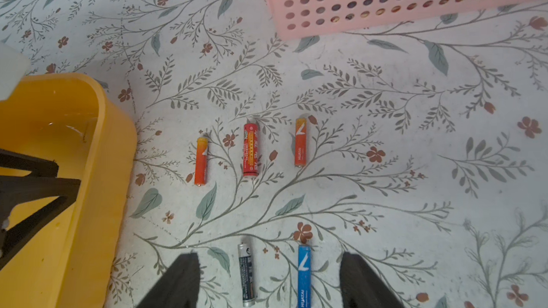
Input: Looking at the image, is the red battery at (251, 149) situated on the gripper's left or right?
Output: I'd say left.
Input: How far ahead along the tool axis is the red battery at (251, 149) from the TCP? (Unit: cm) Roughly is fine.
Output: It's 14 cm.
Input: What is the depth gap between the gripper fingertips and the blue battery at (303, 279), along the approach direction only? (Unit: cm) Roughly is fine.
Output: 7 cm in the pointing direction.
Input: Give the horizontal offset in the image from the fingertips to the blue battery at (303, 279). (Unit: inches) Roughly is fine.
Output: Around 1 in right.
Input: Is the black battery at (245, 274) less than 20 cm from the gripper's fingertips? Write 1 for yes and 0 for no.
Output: 1
